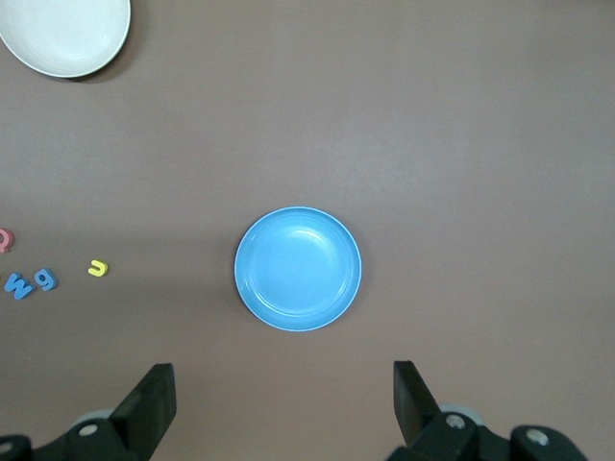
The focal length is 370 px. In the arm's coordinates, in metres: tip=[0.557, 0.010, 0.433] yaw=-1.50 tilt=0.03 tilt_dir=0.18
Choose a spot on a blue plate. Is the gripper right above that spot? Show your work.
Blue plate: at (298, 261)
Spot straight below the gripper: (301, 246)
Gap right in the picture ≈ -0.006 m
Gap up in the picture ≈ -0.024 m
Picture right, in the arm's axes = (cos(yaw), sin(yaw)) = (cos(-1.50), sin(-1.50)) = (0.071, -0.997)
Picture up, in the arm's axes = (-sin(yaw), cos(yaw)) = (0.997, 0.071)
Move = gap right × picture right + gap up × picture up = -0.006 × (0.071, -0.997) + (-0.024) × (0.997, 0.071) = (-0.024, 0.004) m
Goal = tip + move = (0.557, 0.010) + (-0.024, 0.004) = (0.533, 0.014) m
Distance to move = √((-0.024)² + 0.004²) = 0.024 m
Lined up (within 0.02 m)? 0.024 ≥ 0.02, so no
